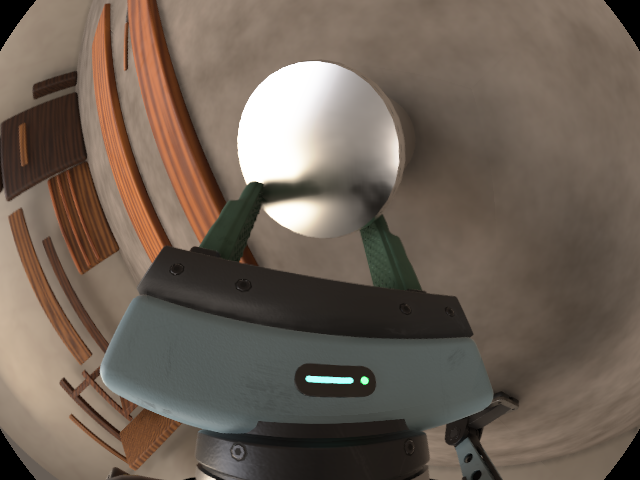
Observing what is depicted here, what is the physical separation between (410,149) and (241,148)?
12.9 cm

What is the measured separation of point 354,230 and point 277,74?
0.327 feet

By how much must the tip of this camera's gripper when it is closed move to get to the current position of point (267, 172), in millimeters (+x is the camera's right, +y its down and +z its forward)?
(-29, -20, -17)

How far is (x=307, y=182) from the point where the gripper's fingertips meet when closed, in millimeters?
29

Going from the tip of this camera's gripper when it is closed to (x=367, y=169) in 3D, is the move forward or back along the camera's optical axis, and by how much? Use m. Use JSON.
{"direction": "back", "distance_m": 0.046}

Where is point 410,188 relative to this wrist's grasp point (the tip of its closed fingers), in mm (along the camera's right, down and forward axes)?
(101, -33, 73)

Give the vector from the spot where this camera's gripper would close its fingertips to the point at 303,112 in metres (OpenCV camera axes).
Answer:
(-0.005, -0.045, -0.047)

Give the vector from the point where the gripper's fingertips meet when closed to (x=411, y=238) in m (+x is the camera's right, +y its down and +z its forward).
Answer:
(0.112, 0.021, 0.099)

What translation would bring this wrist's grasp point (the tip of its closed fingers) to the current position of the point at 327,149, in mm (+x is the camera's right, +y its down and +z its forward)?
(8, -24, -42)

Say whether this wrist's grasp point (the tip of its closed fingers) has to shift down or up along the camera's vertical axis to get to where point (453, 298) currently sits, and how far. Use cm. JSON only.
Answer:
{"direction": "down", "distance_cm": 4.6}

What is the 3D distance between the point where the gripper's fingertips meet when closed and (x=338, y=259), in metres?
0.18

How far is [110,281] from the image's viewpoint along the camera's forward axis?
149.7cm

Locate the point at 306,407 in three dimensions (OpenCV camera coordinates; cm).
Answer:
(-0.3, 3.4, 3.7)

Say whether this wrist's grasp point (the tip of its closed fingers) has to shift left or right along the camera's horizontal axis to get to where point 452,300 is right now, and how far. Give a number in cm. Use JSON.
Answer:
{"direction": "right", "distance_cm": 5.6}

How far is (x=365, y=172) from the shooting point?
0.11 metres

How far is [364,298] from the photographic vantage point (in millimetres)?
66

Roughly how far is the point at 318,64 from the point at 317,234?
0.10 metres

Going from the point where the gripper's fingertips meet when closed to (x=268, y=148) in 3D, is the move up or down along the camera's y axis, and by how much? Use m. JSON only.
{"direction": "up", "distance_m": 0.033}

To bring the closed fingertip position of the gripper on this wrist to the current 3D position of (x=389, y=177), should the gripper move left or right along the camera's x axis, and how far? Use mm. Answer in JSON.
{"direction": "right", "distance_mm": 37}

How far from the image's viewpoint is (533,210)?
16.0 cm
